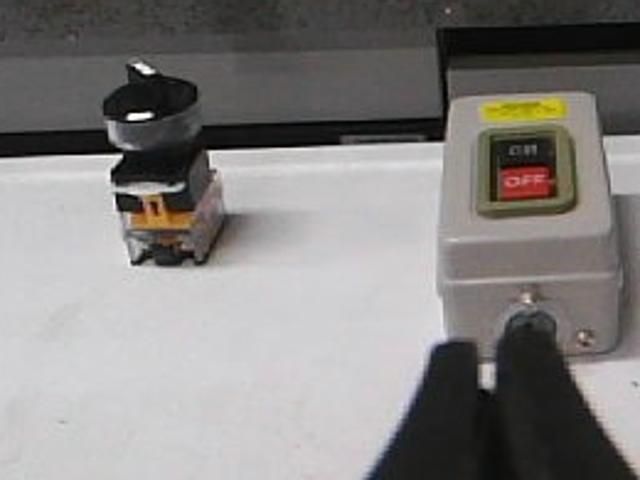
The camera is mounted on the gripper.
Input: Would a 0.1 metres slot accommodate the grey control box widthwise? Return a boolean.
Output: true
